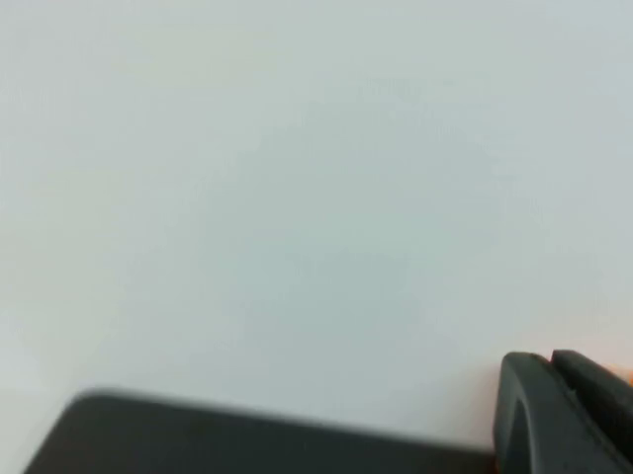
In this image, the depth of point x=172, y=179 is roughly 58 cm.
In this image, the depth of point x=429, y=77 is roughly 55 cm.
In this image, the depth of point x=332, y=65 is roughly 55 cm.
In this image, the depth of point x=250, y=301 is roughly 63 cm.
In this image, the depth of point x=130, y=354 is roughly 64 cm.
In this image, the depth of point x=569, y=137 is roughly 57 cm.
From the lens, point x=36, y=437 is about 58 cm away.
